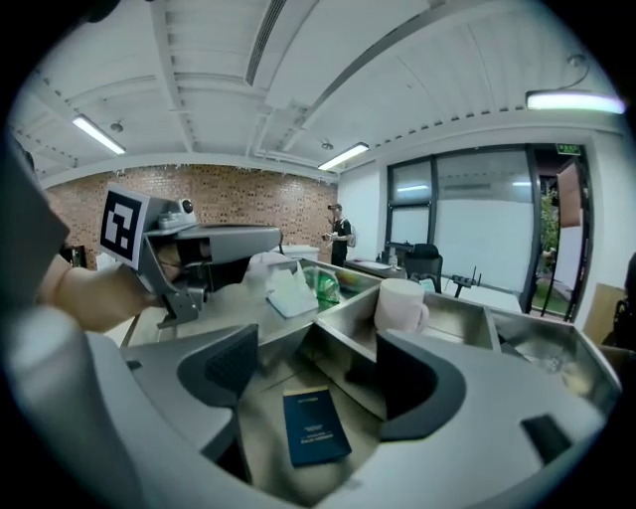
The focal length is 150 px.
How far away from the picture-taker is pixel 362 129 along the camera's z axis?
2.042 m

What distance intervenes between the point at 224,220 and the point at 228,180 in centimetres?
84.3

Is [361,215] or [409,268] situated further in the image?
[361,215]

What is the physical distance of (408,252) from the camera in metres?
1.682

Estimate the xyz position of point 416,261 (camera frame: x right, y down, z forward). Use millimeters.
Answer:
(1180, 92, 1624)

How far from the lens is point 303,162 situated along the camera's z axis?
303.1 centimetres

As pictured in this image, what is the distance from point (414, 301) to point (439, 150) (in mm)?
3090

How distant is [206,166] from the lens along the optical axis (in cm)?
241.4

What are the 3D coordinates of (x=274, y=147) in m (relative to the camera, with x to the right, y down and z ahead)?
(-0.896, -2.191, 2.663)

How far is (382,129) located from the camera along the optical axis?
1972mm

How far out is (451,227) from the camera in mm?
1965

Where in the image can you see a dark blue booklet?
(316, 425)

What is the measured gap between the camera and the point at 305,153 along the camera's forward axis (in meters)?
2.952

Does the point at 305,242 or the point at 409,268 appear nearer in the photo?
the point at 409,268

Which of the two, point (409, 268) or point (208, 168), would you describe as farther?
point (208, 168)

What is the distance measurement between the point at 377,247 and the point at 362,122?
222.5 centimetres

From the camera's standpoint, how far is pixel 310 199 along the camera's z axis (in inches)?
143.54

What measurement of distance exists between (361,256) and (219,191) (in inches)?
130.87
